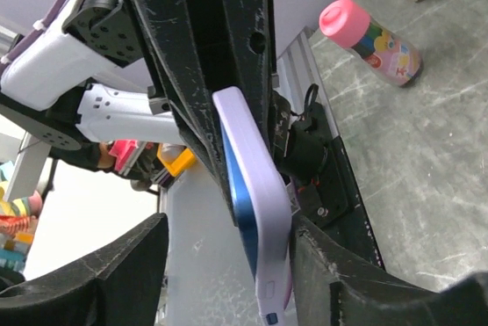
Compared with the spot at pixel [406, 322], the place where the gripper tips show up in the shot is higher.
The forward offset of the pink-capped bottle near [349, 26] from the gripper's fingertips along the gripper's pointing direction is 28 cm.
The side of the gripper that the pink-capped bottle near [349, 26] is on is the right.
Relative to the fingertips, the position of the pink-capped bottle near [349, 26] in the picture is higher.
